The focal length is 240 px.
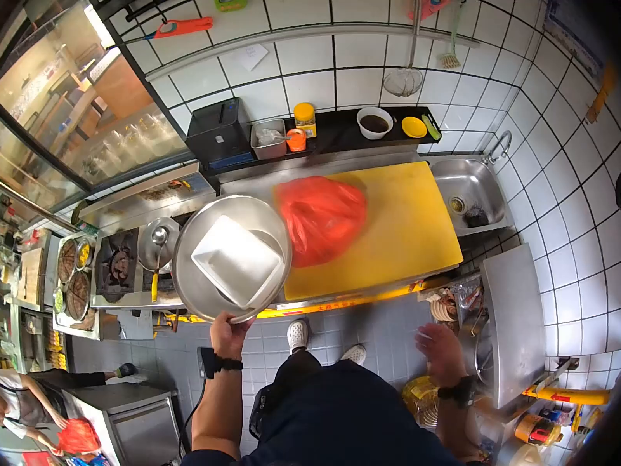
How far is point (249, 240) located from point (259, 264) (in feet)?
0.26

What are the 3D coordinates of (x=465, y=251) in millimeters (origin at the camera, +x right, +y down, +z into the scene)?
(916, 114, 1189)

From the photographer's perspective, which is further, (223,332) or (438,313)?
(438,313)

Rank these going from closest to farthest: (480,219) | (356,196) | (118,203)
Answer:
(356,196) → (118,203) → (480,219)

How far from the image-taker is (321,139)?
71.7 cm

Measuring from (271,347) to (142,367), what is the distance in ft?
3.58

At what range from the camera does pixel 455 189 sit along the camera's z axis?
92.7 cm

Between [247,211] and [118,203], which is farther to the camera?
[118,203]

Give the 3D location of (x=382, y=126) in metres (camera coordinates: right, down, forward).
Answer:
(0.235, -0.333, 0.683)

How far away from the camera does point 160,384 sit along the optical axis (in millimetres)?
1225

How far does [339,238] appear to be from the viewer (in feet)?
2.10

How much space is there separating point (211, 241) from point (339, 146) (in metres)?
0.49

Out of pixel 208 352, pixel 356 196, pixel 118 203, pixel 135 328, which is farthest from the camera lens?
pixel 135 328

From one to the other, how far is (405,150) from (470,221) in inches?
16.55

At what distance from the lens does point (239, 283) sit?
0.67 m

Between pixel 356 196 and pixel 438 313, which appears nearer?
pixel 356 196

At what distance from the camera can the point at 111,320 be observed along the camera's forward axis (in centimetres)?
81.7

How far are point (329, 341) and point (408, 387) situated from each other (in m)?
0.59

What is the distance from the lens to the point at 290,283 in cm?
68.0

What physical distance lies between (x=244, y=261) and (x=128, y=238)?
24.83 inches

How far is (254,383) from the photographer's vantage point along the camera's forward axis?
125.4cm

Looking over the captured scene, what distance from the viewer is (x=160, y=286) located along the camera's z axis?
75.1 centimetres

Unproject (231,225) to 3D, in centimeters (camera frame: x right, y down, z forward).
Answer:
(-22.7, -2.2, 66.1)
